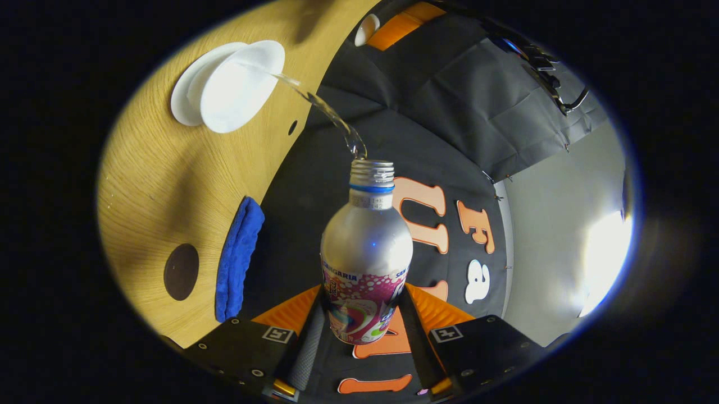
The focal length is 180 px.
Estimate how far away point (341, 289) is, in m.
0.10
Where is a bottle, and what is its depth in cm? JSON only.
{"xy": [365, 244], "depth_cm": 9.0}
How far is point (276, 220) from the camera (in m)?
0.47
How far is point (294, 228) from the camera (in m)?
0.48
